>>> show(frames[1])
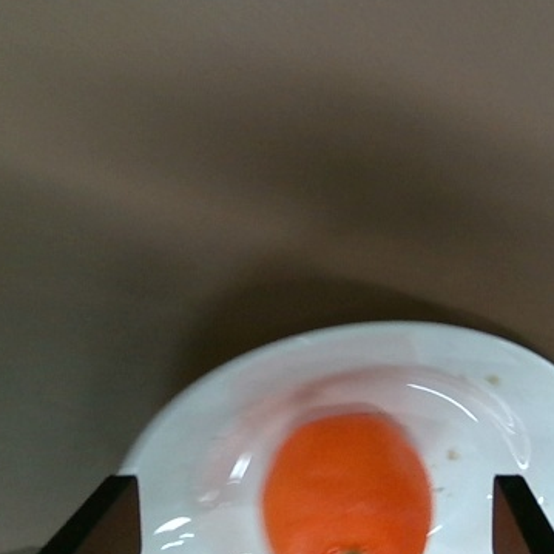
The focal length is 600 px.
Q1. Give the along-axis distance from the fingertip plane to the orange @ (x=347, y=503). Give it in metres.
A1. roughly 0.075 m

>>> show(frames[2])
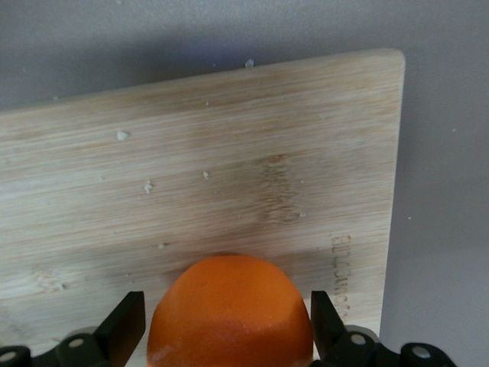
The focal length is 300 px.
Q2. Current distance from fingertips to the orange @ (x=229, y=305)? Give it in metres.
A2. roughly 0.051 m

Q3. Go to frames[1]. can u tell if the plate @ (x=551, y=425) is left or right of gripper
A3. right

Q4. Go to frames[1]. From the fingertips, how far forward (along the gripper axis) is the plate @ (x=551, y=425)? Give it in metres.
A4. roughly 0.108 m

